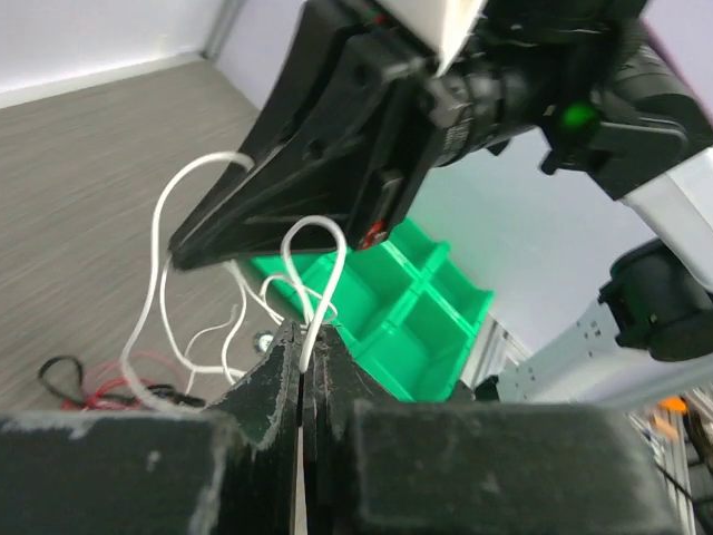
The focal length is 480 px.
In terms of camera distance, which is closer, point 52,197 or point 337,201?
point 337,201

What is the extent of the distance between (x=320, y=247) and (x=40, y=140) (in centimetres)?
54.4

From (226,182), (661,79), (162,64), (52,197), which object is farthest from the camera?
(162,64)

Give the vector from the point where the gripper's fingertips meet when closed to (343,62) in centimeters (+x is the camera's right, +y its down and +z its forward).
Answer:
(1.0, -9.1, 2.1)

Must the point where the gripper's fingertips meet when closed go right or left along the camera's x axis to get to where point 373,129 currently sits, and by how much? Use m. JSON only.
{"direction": "right", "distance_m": 0.021}

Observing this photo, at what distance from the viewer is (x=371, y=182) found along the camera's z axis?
0.667ft

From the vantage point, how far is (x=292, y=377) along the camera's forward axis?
0.103 metres

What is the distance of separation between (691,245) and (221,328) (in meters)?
0.479

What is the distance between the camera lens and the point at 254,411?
7.7cm

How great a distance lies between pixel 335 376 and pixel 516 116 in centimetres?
19.0

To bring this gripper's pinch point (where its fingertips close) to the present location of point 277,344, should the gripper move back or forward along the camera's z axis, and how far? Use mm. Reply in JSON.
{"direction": "back", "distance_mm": 33}

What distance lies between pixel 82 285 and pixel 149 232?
4.70 inches

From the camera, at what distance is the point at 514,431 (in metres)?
0.034

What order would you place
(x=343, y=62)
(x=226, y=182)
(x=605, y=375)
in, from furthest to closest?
(x=605, y=375), (x=226, y=182), (x=343, y=62)

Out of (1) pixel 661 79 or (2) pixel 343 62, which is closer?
(2) pixel 343 62

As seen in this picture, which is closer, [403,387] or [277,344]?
[277,344]

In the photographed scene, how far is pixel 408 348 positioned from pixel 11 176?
0.595m

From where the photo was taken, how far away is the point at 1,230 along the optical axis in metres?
0.494

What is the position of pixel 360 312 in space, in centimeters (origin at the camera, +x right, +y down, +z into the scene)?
(0.4, 7.1, 75.8)

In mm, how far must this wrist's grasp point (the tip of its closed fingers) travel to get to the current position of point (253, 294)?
506

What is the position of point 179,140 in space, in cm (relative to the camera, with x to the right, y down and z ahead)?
(-27.7, -19.8, 73.3)

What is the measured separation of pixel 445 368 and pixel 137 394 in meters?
0.430

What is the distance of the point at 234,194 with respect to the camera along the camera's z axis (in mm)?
196

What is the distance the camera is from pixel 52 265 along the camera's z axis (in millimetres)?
507

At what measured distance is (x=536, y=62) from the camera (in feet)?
0.782

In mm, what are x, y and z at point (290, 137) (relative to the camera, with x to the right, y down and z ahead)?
(-27, -52, 193)

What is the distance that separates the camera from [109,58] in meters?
0.720
